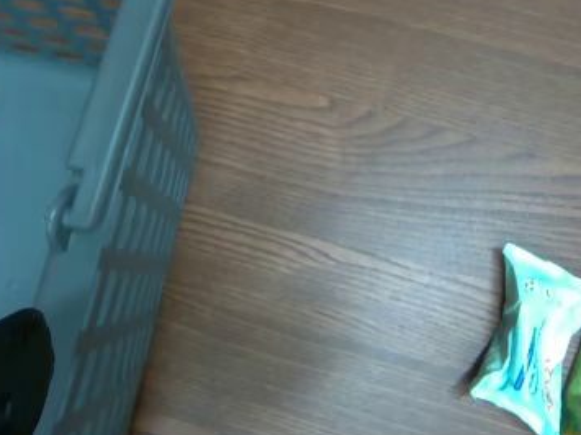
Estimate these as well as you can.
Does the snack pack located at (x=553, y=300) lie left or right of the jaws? Going by the photo, right.
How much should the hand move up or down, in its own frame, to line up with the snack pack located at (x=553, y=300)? For the arm to point straight at the snack pack located at (x=553, y=300), its up/down shift in the gripper's frame is 21.0 cm down.
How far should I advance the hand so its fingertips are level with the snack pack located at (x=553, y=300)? The snack pack located at (x=553, y=300) is 24.7 cm ahead.
